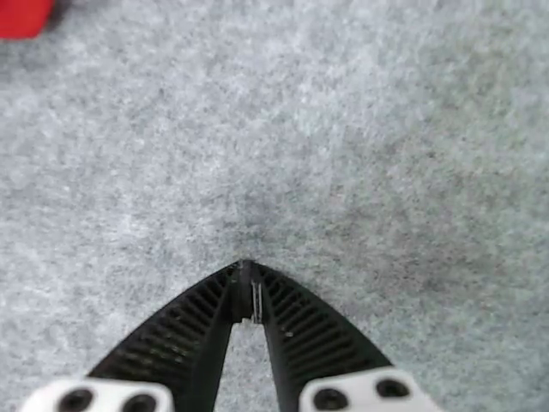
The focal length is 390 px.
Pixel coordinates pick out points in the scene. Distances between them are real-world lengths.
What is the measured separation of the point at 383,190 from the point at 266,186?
0.109 feet

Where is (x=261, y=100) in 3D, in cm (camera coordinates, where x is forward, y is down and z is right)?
(10.4, -2.7, -0.1)

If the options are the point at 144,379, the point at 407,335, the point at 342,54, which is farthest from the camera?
the point at 407,335

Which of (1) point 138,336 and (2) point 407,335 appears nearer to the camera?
(1) point 138,336

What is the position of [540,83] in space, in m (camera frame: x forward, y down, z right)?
(0.102, -0.031, 0.072)

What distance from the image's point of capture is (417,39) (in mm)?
99

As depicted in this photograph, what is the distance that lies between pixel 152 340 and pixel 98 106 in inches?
2.46

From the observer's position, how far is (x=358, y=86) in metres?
0.10

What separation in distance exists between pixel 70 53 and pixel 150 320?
0.07 m

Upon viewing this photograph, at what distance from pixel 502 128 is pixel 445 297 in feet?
0.17

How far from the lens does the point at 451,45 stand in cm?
10.0

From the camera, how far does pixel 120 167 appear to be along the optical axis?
0.11 meters

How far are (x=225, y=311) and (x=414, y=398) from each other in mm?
51

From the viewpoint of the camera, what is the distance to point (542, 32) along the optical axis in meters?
0.10

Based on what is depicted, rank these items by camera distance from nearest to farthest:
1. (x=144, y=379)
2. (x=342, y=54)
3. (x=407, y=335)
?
1. (x=144, y=379)
2. (x=342, y=54)
3. (x=407, y=335)

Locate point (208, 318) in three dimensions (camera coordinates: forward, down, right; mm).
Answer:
(96, 29, -14)

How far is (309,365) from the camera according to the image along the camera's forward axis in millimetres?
83

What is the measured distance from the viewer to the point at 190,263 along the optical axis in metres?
0.12

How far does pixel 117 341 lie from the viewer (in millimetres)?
126

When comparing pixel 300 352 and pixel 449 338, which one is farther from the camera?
pixel 449 338

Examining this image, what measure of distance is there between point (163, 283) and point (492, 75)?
109 millimetres

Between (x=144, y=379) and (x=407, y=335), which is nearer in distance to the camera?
(x=144, y=379)

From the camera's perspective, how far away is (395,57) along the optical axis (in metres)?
0.10
